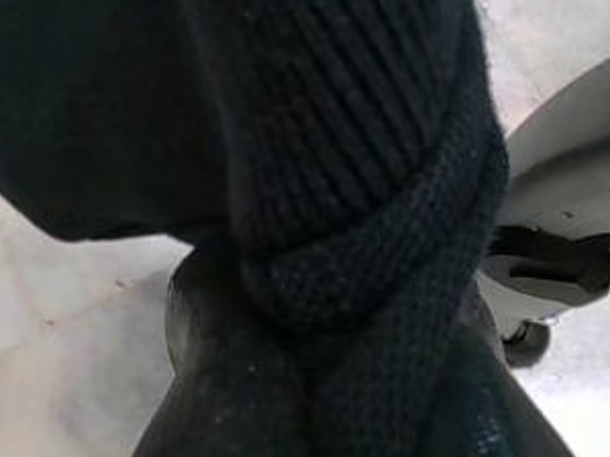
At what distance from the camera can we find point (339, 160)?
6.1 cm

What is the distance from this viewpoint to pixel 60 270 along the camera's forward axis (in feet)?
2.620

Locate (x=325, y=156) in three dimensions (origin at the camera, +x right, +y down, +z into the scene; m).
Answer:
(0.001, -0.005, 0.061)

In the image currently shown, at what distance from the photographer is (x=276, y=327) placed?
2.66 inches

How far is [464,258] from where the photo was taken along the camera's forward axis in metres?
0.065

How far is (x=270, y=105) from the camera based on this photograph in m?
0.061

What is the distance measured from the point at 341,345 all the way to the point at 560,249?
387 mm

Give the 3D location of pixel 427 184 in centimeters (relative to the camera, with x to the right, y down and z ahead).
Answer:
(0.9, -0.3, 6.2)

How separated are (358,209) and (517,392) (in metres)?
0.019

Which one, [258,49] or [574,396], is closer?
[258,49]

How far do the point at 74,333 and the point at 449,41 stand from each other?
2.504ft

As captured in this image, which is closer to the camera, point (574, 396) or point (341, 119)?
point (341, 119)

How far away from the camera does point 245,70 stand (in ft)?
0.199

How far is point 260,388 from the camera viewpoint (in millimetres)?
64

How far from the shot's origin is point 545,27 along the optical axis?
949 mm

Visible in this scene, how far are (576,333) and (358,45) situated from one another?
0.825 m

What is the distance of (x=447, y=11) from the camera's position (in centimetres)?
6.3

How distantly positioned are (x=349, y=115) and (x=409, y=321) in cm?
1.6

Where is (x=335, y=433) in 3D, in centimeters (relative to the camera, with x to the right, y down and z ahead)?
(0.2, 1.5, 6.0)

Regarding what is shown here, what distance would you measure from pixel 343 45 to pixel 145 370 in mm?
751
